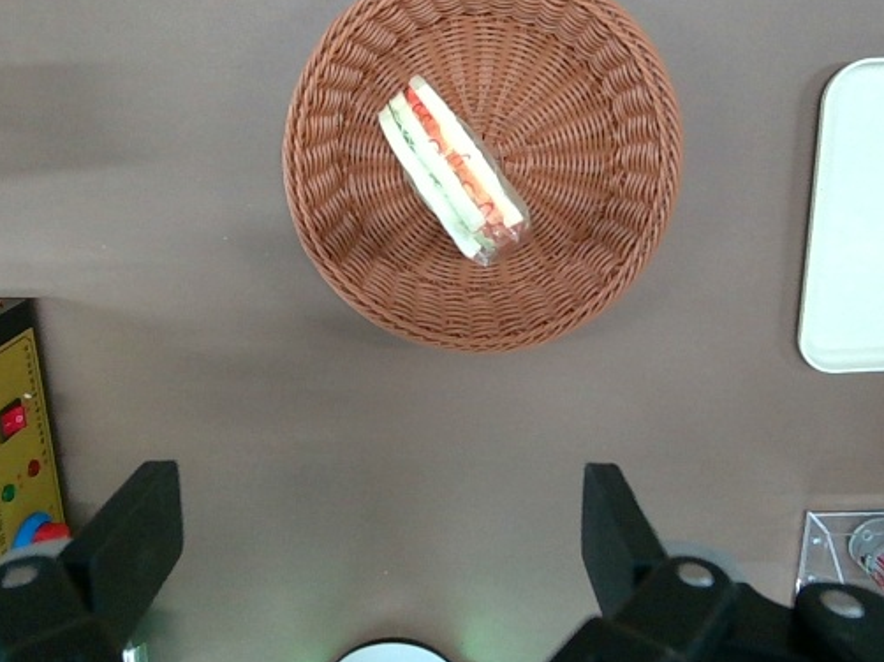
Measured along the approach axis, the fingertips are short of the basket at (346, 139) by 39.3 cm.
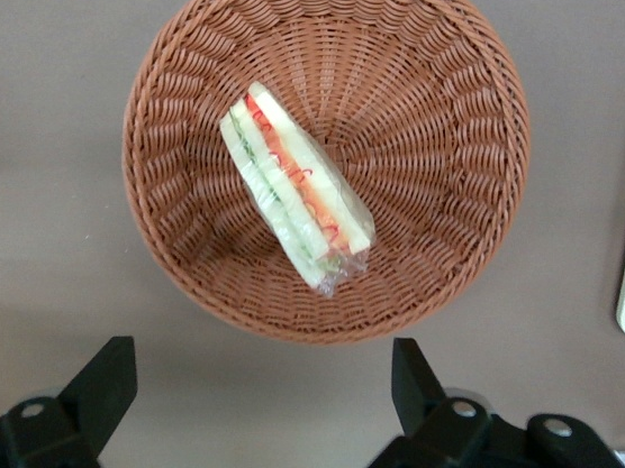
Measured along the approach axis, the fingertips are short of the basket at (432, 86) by 19.1 cm.
